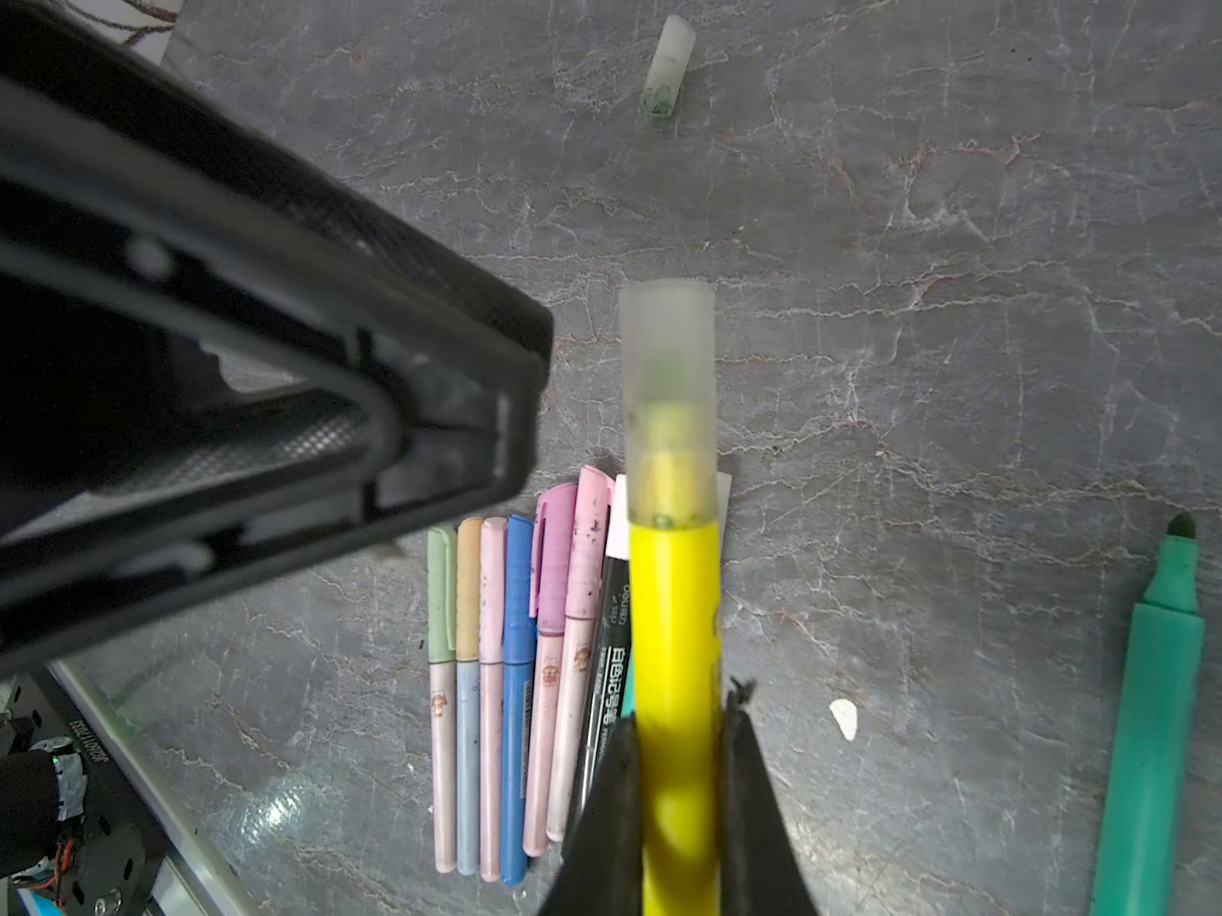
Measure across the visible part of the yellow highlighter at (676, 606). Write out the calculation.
Physical span ≈ 1.3 cm
Edges: (632, 608), (717, 606)
Span in the image = √((717 − 632)² + (608 − 606)²) = 85 px
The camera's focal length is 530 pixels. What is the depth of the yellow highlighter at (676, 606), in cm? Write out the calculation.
Depth = focal length × physical span / span in the image = 530 × 1.3 / 85 = 8.1 cm
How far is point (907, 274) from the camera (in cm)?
19.5
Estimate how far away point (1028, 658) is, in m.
0.165
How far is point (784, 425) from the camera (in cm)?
20.4
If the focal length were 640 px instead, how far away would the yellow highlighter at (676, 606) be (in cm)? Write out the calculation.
Depth = focal length × physical span / span in the image = 640 × 1.3 / 85 = 9.8 cm
